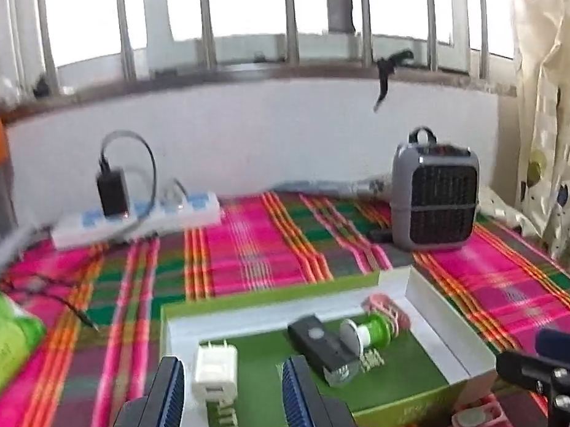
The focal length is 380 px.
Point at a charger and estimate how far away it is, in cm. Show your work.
Position in the image: (213, 368)
Edge pixels: (194, 371), (237, 372)
Apparent span = √((237 - 194)² + (372 - 371)²) = 43 px
Actual span ≈ 3.1 cm
Distance = focal length · actual span / apparent span = 380 · 3.1 / 43 = 27.4 cm
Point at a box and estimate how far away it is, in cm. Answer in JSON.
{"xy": [403, 407], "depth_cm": 21.0}
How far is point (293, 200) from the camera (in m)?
0.606
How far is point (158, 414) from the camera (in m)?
0.088
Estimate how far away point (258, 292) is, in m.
0.325
